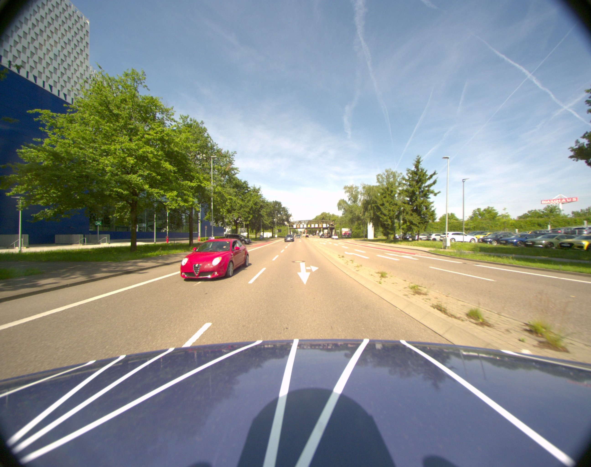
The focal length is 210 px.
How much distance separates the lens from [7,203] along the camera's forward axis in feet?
64.5

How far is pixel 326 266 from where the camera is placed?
10.4 m

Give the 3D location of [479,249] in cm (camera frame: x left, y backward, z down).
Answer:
(-1783, -2021, 136)

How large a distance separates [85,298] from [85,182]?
11.0 metres

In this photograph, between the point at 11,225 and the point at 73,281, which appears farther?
the point at 11,225

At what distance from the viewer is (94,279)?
25.7 ft

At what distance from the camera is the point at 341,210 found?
72.3 metres

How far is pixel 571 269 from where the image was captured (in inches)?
382

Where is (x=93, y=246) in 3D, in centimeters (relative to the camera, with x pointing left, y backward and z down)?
(2276, -2329, 122)

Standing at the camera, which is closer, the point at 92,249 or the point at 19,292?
the point at 19,292

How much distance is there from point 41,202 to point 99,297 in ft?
50.3

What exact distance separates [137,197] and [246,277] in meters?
12.4

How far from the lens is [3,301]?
17.4 feet

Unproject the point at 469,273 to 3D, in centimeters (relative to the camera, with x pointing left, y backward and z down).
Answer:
(-753, -906, 165)

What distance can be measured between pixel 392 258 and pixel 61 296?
54.3 feet

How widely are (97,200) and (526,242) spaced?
120 feet

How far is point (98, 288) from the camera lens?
22.9ft

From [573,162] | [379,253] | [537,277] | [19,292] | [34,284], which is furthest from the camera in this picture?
[379,253]

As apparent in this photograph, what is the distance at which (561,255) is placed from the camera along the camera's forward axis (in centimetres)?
1496

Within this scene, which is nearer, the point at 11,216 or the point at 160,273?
the point at 160,273

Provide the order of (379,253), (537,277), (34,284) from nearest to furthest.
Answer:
(34,284) → (537,277) → (379,253)

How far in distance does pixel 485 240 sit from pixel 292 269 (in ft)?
89.1

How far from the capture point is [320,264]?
11.3m
